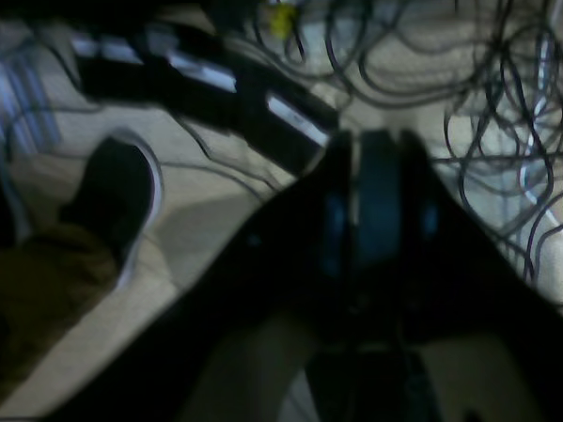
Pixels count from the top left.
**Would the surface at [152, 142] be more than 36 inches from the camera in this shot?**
No

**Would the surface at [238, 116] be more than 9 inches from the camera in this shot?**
Yes

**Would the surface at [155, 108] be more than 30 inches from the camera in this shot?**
No

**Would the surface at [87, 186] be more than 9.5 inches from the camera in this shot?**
Yes

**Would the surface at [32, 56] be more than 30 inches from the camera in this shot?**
No

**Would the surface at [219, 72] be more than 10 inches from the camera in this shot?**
Yes

